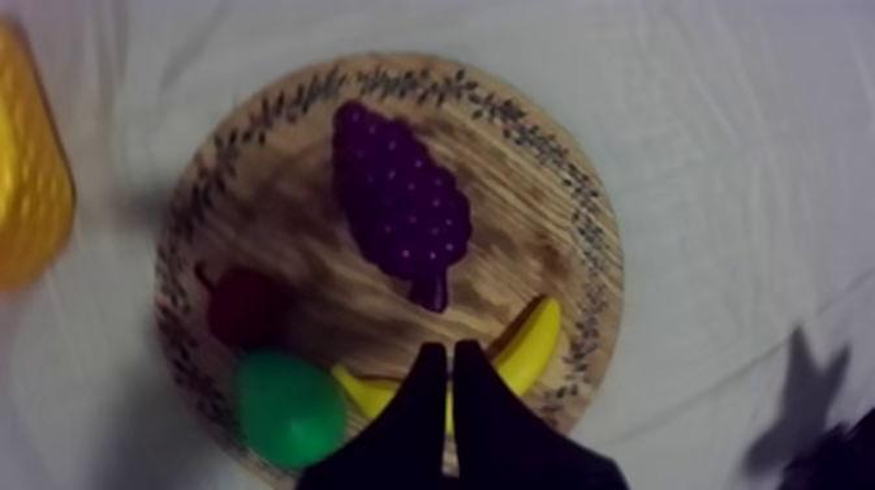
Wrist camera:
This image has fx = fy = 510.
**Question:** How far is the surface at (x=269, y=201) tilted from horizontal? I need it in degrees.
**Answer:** 8°.

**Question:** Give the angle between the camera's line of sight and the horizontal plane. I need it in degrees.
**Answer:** 82°.

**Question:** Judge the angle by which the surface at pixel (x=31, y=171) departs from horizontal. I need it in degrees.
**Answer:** 78°.

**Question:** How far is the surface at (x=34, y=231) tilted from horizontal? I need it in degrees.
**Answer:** 80°.

